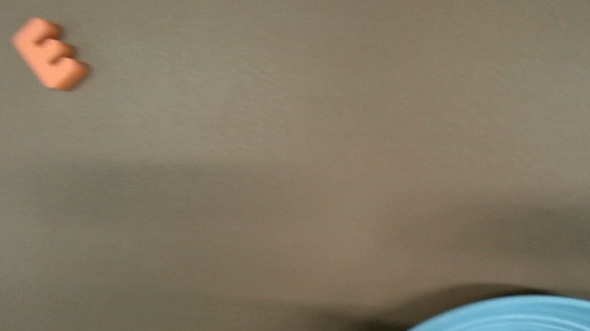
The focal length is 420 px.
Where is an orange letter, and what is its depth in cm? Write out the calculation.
Position in the image: (39, 45)
Endpoints: (31, 68), (64, 44)
Size in the image = √((64 − 31)² + (68 − 44)²) = 41 px
True size ≈ 2.2 cm
Depth = focal length × true size / size in the image = 420 × 2.2 / 41 = 22.5 cm
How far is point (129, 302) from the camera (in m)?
0.234
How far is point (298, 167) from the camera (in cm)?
21.0
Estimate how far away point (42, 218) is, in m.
0.232
